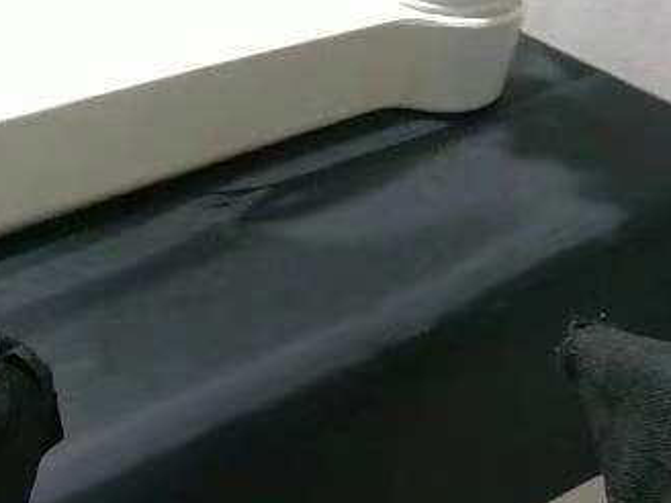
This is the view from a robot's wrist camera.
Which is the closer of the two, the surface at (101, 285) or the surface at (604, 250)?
surface at (101, 285)
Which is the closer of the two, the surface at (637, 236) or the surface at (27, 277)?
surface at (27, 277)
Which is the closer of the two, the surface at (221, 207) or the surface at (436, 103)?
surface at (221, 207)
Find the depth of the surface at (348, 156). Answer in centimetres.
29.0
